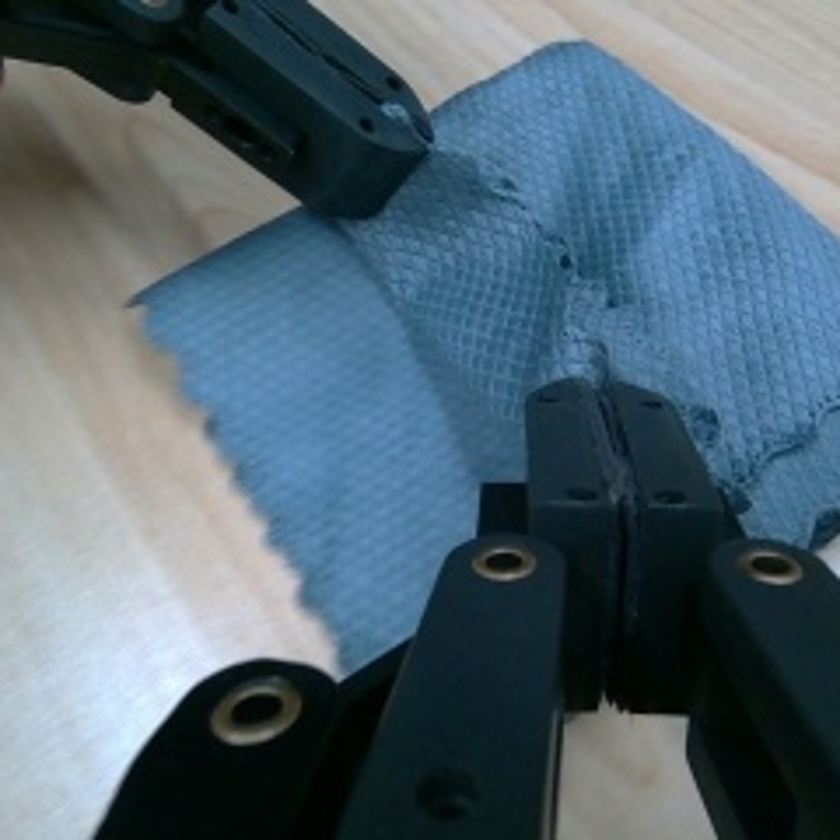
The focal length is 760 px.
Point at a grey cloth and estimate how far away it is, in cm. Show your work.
Pixel: (586, 246)
Edges: (277, 545), (805, 215)
Span in the image = sqrt((805 - 277)^2 + (545 - 215)^2) = 623 px
Real span ≈ 11.2 cm
Distance from the camera = focal length * real span / span in the image = 760 * 11.2 / 623 = 13.7 cm
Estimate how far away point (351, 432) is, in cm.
12.7
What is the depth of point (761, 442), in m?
0.108
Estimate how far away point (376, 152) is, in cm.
13.1
